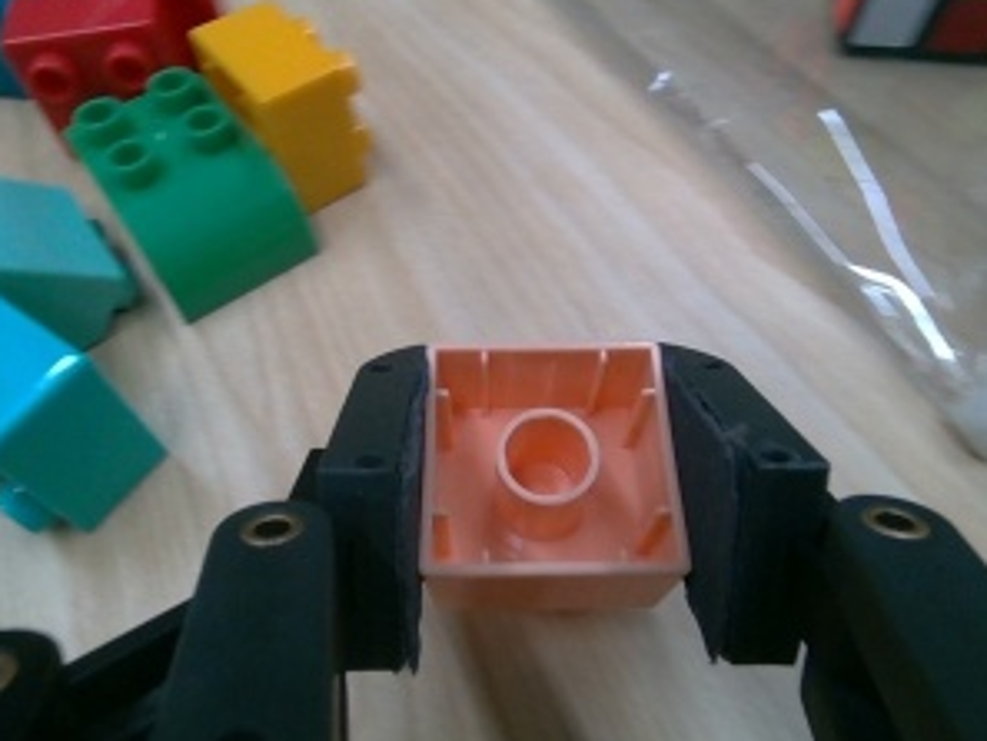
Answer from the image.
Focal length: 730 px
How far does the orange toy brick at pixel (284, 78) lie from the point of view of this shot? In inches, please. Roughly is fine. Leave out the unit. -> 6
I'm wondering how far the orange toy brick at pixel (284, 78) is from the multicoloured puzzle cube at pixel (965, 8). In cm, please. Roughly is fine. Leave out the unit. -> 16
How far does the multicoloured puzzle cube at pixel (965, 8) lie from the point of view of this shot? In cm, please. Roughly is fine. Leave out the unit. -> 17
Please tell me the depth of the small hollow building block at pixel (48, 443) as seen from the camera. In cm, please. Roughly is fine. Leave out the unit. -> 11
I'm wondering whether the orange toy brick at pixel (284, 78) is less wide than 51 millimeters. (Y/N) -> Y
